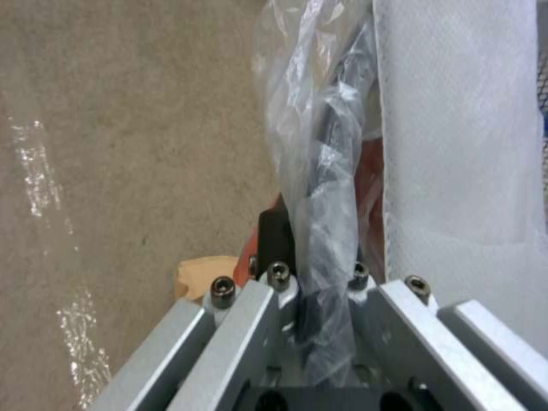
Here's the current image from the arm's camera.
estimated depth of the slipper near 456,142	10.1 centimeters
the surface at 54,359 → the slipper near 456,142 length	47.3 centimeters
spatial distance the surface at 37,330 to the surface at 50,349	2.5 centimeters
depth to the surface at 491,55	10.3 centimeters
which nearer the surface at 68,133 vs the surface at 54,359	The surface at 54,359
